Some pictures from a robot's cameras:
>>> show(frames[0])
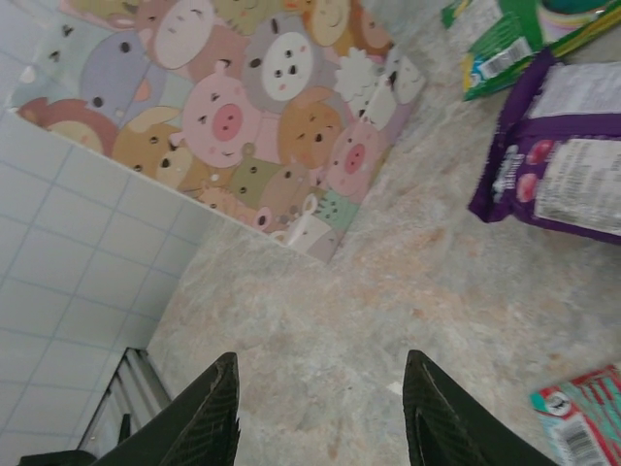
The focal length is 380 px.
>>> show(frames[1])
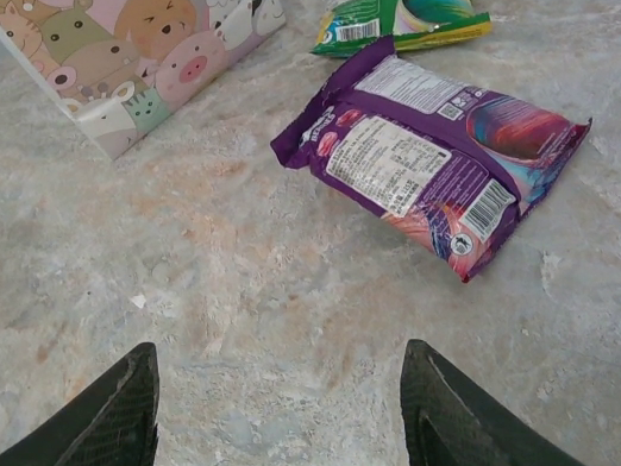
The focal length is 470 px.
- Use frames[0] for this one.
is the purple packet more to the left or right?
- Right.
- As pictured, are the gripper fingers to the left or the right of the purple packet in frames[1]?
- Left.
